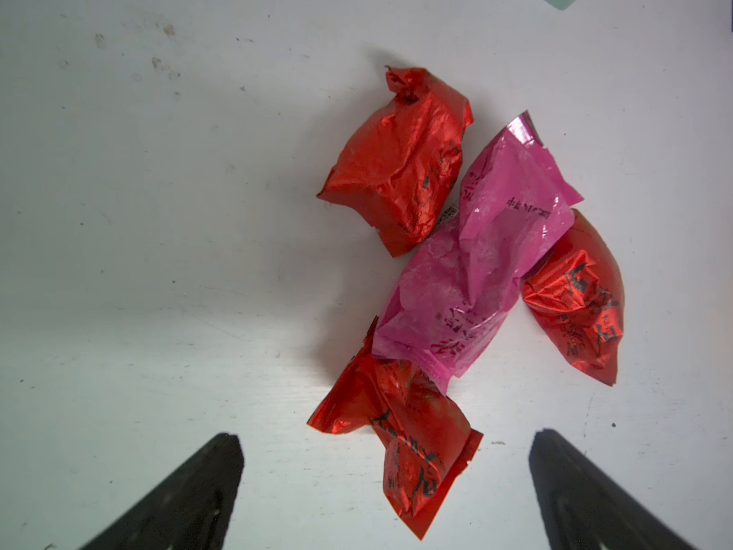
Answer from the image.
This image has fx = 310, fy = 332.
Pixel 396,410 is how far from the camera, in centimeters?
13.3 cm
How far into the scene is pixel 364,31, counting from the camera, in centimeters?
15.4 cm
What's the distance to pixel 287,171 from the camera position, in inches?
6.1 in
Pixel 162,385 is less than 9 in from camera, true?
yes
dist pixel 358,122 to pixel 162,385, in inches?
6.1 in
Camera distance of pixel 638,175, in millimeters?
187 mm
